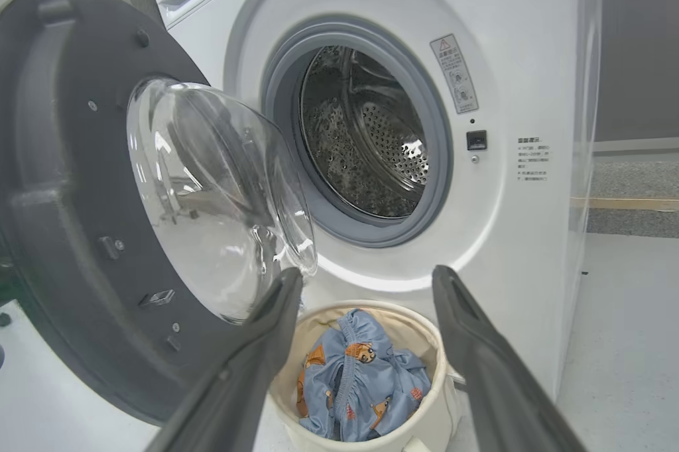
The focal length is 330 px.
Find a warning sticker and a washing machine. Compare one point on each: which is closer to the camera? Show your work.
Warning sticker: at (453, 71), depth: about 35.8 cm
Washing machine: at (529, 78), depth: about 30.9 cm
Comparison: 30.9 < 35.8
Answer: washing machine
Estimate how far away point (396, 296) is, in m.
0.577
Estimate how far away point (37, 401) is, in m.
0.861
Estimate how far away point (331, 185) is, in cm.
66.4
